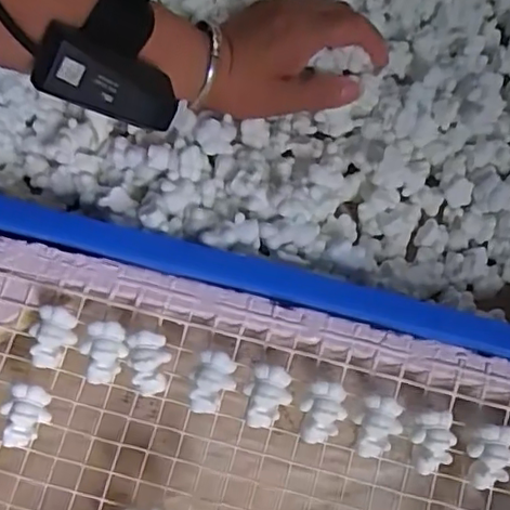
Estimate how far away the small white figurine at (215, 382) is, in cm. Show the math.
Endpoints: (211, 349), (211, 414)
Physical size ≈ 3.7 cm
Apparent size = 414 - 349 = 65 px
Focal length ≈ 630 px
Distance from the camera = focal length * physical size / apparent size = 630 * 3.7 / 65 = 35.9 cm
